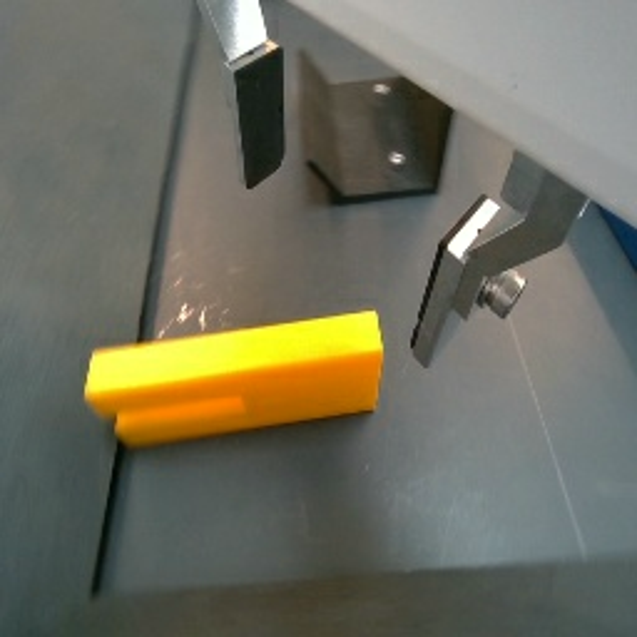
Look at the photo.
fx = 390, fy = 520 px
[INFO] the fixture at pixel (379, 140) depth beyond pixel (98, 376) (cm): 13.9
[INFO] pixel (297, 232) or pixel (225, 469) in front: pixel (225, 469)
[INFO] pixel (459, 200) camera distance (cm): 30.9
